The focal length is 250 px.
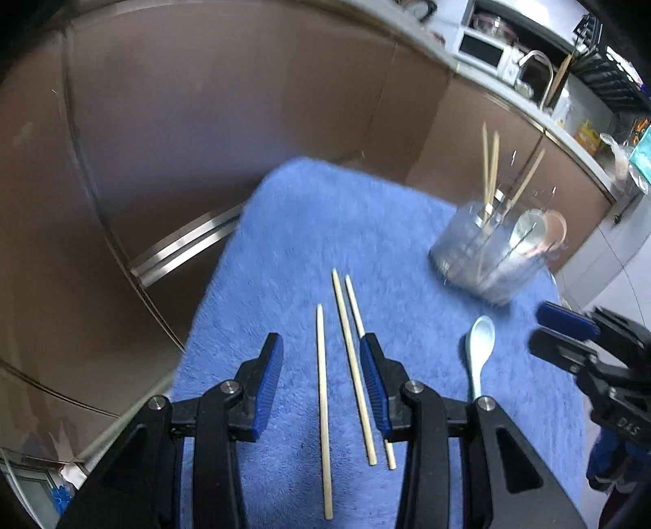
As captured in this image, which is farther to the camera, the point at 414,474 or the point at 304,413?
the point at 304,413

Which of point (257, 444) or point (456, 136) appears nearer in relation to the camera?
point (257, 444)

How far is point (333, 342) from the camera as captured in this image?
221 mm

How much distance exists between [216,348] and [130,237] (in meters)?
0.175

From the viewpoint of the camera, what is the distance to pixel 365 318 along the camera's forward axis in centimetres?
24.3

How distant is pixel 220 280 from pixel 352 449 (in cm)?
19.9

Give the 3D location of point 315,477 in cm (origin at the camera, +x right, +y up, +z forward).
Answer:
(-0.5, -15.6, 14.5)

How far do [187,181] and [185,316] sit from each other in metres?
0.252

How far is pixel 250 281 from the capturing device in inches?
9.58

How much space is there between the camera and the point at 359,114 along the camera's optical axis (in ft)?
1.467

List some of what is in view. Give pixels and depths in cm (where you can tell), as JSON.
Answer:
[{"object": "microwave", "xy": [480, 49]}, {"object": "pale spoon", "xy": [480, 346], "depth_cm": 22.6}, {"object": "clear holder", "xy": [492, 252]}, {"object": "blue towel", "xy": [309, 227], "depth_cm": 30.7}]

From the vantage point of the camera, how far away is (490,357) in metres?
0.236

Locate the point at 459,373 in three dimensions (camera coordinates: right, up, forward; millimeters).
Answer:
(144, -105, 219)

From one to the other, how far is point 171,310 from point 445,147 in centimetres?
115.1

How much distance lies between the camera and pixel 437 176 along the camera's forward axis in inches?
40.13

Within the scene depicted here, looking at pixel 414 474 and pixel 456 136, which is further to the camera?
pixel 456 136

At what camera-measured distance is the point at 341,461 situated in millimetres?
156

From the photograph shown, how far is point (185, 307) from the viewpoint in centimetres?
38.5
